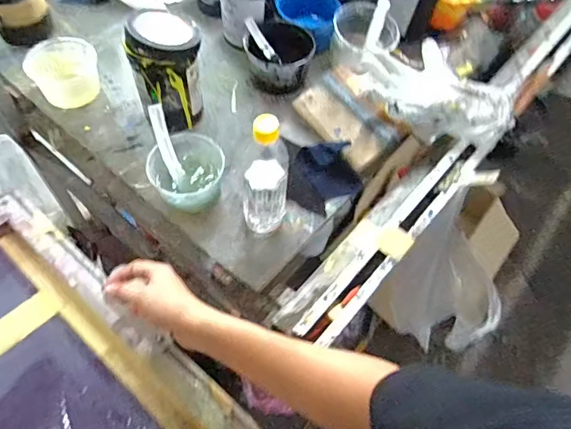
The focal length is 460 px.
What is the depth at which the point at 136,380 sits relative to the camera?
56.6cm

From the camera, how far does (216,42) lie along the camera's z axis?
3.248ft

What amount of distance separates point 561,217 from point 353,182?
1.31 m

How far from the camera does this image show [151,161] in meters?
0.72

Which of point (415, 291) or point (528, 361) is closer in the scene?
point (415, 291)

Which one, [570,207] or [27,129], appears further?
[570,207]

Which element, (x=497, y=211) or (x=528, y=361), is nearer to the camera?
(x=528, y=361)

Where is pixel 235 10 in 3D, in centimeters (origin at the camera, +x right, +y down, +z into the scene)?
(-9.6, -39.4, 89.4)

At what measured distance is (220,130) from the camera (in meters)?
0.83

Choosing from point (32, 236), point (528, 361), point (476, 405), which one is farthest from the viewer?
point (528, 361)

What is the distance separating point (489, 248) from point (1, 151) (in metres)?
1.62

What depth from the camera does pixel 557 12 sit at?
1143 mm

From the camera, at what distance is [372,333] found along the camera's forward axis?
1512 mm

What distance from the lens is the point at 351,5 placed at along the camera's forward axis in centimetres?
94.7

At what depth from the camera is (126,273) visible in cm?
56.1

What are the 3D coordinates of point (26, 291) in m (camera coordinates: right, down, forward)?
(-0.370, 0.110, 0.660)

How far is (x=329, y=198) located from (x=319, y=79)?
245 millimetres

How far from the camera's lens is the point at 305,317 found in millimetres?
622

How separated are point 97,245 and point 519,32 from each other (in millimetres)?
1181

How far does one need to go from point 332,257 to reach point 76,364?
1.252ft

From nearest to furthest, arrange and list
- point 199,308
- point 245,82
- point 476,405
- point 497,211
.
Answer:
1. point 476,405
2. point 199,308
3. point 245,82
4. point 497,211

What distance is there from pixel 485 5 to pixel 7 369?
3.865ft

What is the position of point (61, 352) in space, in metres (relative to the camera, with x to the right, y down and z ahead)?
(-0.288, 0.177, 0.594)
